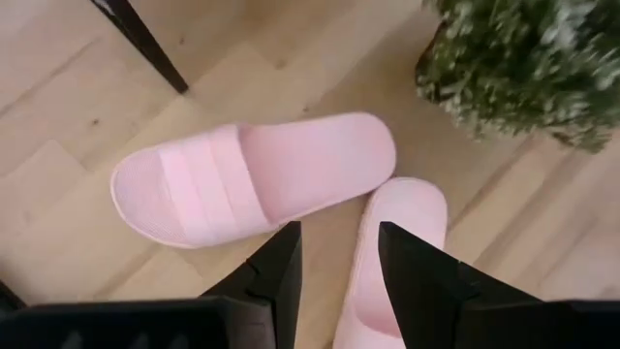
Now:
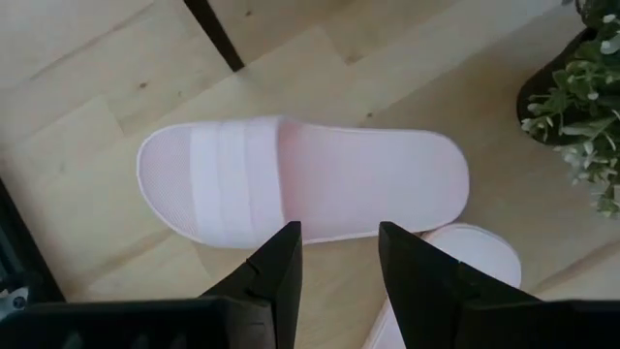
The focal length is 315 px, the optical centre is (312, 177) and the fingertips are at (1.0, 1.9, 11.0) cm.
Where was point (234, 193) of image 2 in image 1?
[213, 196]
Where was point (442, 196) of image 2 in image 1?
[376, 160]
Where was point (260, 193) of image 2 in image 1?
[236, 191]
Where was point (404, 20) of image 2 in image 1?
[316, 24]
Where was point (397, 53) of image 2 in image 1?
[316, 54]
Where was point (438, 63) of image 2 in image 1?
[350, 56]
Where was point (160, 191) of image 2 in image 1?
[139, 213]
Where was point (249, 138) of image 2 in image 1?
[215, 147]
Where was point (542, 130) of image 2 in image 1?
[429, 93]
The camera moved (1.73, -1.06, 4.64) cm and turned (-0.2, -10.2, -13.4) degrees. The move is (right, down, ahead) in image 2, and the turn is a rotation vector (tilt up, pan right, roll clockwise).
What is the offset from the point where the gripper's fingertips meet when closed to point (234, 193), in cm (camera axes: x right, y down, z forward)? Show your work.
Match in image 1: (213, 196)
Lens distortion: small
Without the rotation = (213, 196) rotated by (0.2, 10.2, 13.4) degrees = (270, 178)
Parallax in x = 270 − 234 = 36 px
Pixels from centre = 270 − 312 = -42 px
Depth = (focal length × move right − pixels from centre × move ahead) ÷ parallax = (315 × 1.73 − (-42) × 4.64) ÷ 36 = (544.95 − (-194.88)) ÷ 36 = 739.83 ÷ 36 = 20.6 cm
Right of the camera = (x − centre x) × depth ÷ focal length = (234 − 312) × 20.6 ÷ 315 = -5.1 cm
Down from the camera = (y − centre y) × depth ÷ focal length = (193 − 177) × 20.6 ÷ 315 = 1.0 cm
Offset = (right, down, depth) − fingertips = (-5.1, 1.0, 20.6) − (1.0, 1.9, 11.0) = (-6.1, -0.9, 9.6) cm
Would closing now pinch that exact spot? no
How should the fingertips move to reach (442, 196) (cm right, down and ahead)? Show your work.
Match in image 1: (376, 160)
Lens distortion: small
Without the rotation = (376, 160) rotated by (0.2, 10.2, 13.4) degrees = (439, 181)
Parallax in y = 181 − 196 = -15 px
Pixels from centre = 181 − 177 = 4 px
Depth = (focal length × move down − pixels from centre × move ahead) ÷ parallax = (315 × (-1.06) − 4 × 4.64) ÷ (-15) = (-333.9 − 18.56) ÷ (-15) = -352.46 ÷ (-15) = 23.5 cm
Right of the camera = (x − centre x) × depth ÷ focal length = (442 − 312) × 23.5 ÷ 315 = 9.7 cm
Down from the camera = (y − centre y) × depth ÷ focal length = (196 − 177) × 23.5 ÷ 315 = 1.4 cm
Offset = (right, down, depth) − fingertips = (9.7, 1.4, 23.5) − (1.0, 1.9, 11.0) = (8.7, -0.5, 12.5) cm
Would closing now pinch that exact spot? no
